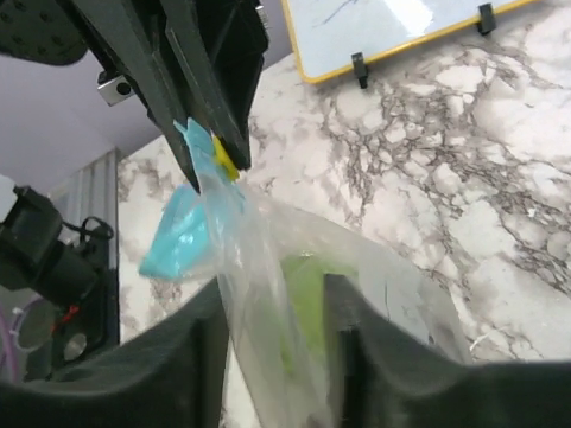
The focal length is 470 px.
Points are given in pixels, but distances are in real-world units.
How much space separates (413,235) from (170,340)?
13.40 inches

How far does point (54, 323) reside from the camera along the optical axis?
551mm

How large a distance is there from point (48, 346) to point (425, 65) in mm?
545

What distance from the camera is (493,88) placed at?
18.49 inches

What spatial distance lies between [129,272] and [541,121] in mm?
466

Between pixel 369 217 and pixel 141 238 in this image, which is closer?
pixel 369 217

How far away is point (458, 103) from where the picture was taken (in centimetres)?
47.9

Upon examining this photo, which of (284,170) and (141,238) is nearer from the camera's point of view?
(284,170)

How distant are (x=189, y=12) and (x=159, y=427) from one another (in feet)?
0.397

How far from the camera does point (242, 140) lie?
151 millimetres

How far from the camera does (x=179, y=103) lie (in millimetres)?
143

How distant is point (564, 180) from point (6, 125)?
2.428 feet

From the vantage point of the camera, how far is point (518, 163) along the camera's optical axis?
40.0 centimetres

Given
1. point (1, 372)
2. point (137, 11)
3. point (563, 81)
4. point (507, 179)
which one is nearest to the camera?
point (137, 11)

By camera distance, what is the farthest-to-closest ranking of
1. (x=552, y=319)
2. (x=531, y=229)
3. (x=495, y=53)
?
(x=495, y=53) → (x=531, y=229) → (x=552, y=319)

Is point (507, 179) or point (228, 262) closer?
point (228, 262)

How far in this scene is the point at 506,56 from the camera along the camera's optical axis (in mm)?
491

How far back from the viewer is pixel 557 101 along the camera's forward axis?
1.381 ft

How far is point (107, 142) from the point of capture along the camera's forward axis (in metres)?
0.775

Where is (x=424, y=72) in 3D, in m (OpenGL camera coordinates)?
(0.160, 0.163, -0.536)

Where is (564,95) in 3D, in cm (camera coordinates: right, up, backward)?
(25.7, 11.0, -42.2)

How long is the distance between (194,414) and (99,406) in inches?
1.94

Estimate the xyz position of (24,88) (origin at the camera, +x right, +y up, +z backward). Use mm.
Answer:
(-379, 182, -687)
